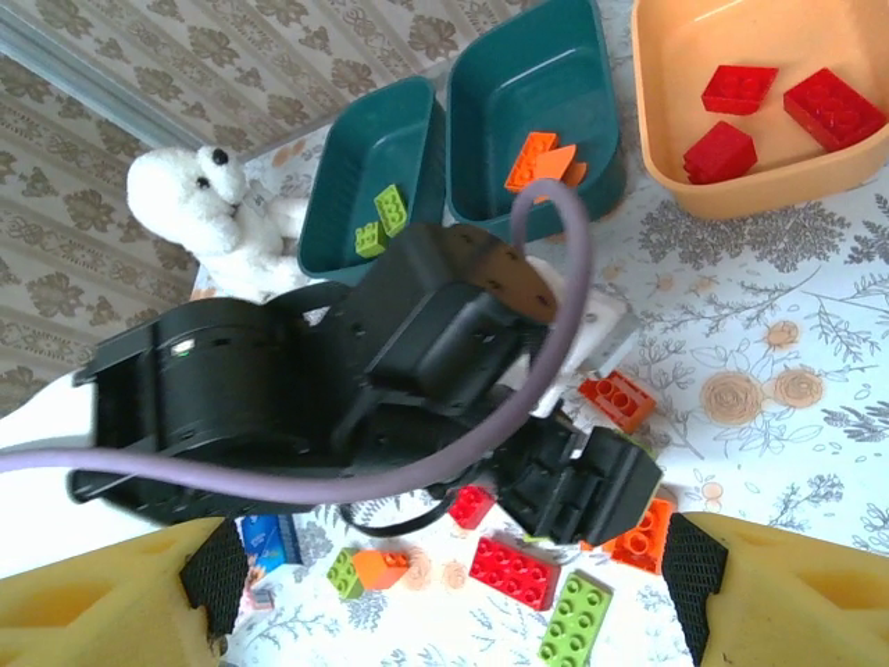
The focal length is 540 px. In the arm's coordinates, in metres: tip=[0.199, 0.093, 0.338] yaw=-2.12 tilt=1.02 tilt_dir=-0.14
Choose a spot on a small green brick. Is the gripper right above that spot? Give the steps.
Small green brick: pixel (578, 614)
Spot straight below the gripper: (739, 575)
Error right in the image ≈ -0.106 m
Error up in the image ≈ -0.020 m
Image right, in the arm's axes = (cos(yaw), sin(yaw)) = (cos(-2.12), sin(-2.12)) = (-0.522, -0.853)
Image up, in the arm's axes = (-sin(yaw), cos(yaw)) = (0.853, -0.522)
Move = error right * image right + error up * image up = -0.106 * (-0.522, -0.853) + (-0.020) * (0.853, -0.522) = (0.038, 0.101) m
Goal = tip + move = (0.199, 0.093) + (0.038, 0.101) = (0.237, 0.194) m
Distance to move = sqrt(0.038^2 + 0.101^2) = 0.108 m
Lined up (within 0.02 m)? 0.108 >= 0.02, so no
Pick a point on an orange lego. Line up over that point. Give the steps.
Orange lego: pixel (616, 395)
Spot straight below the gripper: (739, 575)
Error right in the image ≈ -0.052 m
Error up in the image ≈ 0.125 m
Image right, in the arm's axes = (cos(yaw), sin(yaw)) = (cos(-2.12), sin(-2.12)) = (-0.522, -0.853)
Image up, in the arm's axes = (-sin(yaw), cos(yaw)) = (0.853, -0.522)
Move = error right * image right + error up * image up = -0.052 * (-0.522, -0.853) + 0.125 * (0.853, -0.522) = (0.134, -0.021) m
Goal = tip + move = (0.199, 0.093) + (0.134, -0.021) = (0.333, 0.072) m
Distance to move = sqrt(0.134^2 + (-0.021)^2) = 0.136 m
Lined up before moving (within 0.02 m)? 0.136 >= 0.02, so no
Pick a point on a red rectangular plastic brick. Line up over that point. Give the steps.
Red rectangular plastic brick: pixel (514, 573)
Spot straight below the gripper: (739, 575)
Error right in the image ≈ -0.149 m
Error up in the image ≈ 0.007 m
Image right, in the arm's axes = (cos(yaw), sin(yaw)) = (cos(-2.12), sin(-2.12)) = (-0.522, -0.853)
Image up, in the arm's axes = (-sin(yaw), cos(yaw)) = (0.853, -0.522)
Move = error right * image right + error up * image up = -0.149 * (-0.522, -0.853) + 0.007 * (0.853, -0.522) = (0.084, 0.123) m
Goal = tip + move = (0.199, 0.093) + (0.084, 0.123) = (0.283, 0.216) m
Distance to move = sqrt(0.084^2 + 0.123^2) = 0.149 m
Lined up before moving (within 0.02 m)? 0.149 >= 0.02, so no
